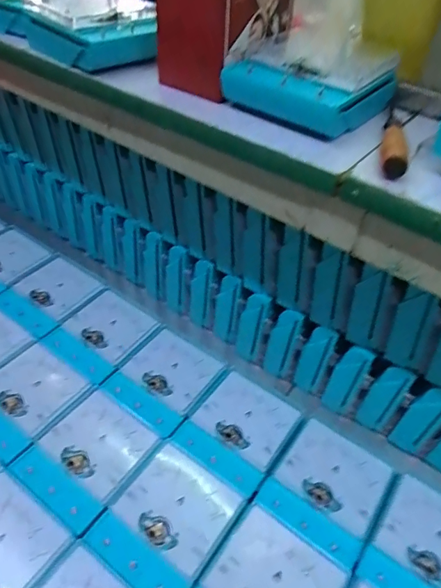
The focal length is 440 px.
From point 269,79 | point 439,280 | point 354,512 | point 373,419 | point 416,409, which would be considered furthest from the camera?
point 373,419

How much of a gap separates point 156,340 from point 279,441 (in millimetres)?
187

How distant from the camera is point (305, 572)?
1.207ft

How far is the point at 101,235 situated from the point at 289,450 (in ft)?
1.29

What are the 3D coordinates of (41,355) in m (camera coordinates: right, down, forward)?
(-0.209, 0.072, 0.512)

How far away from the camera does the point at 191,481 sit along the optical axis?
414 millimetres

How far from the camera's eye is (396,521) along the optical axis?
0.40 metres

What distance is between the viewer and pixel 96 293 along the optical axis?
581 millimetres

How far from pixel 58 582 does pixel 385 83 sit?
475 mm

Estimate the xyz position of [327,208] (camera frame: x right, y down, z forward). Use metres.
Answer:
(0.075, -0.060, 0.308)

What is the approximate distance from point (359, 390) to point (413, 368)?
75 millimetres

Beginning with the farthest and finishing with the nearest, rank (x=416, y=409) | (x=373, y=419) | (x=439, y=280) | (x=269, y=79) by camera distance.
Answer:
(x=373, y=419) > (x=416, y=409) > (x=269, y=79) > (x=439, y=280)

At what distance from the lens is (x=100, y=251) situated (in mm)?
669

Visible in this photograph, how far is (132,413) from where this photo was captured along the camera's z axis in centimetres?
46.4

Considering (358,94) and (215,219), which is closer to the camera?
(358,94)

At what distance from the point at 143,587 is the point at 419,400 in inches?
12.07

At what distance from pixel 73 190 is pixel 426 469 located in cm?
57.7

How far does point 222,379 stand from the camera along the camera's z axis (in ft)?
1.64

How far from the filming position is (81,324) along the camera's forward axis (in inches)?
21.50

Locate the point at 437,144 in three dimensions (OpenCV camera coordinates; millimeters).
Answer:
(137, -94, 277)

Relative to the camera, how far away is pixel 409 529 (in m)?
0.40

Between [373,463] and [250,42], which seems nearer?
[250,42]

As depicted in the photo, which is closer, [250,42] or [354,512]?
[250,42]
